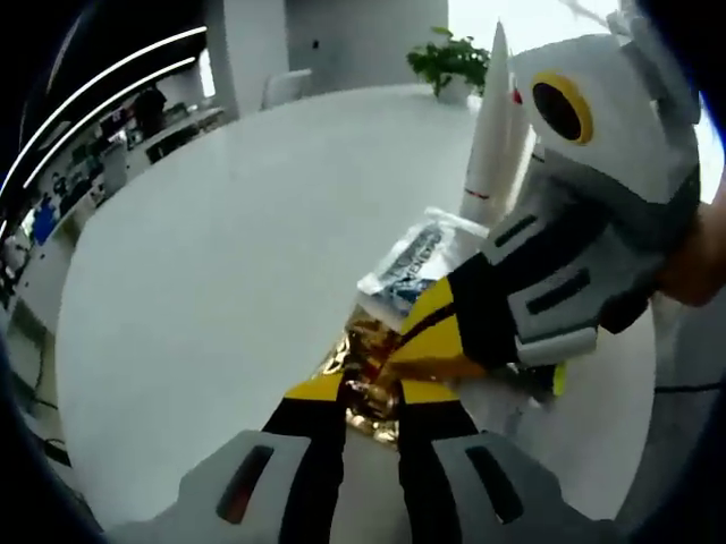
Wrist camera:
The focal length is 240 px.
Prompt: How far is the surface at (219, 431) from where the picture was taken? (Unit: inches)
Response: I'd estimate 3.9 inches.

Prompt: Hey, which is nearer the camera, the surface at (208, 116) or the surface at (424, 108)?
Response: The surface at (424, 108), by the look of it.

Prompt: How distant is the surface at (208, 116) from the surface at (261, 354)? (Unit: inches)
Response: Around 97.4 inches.

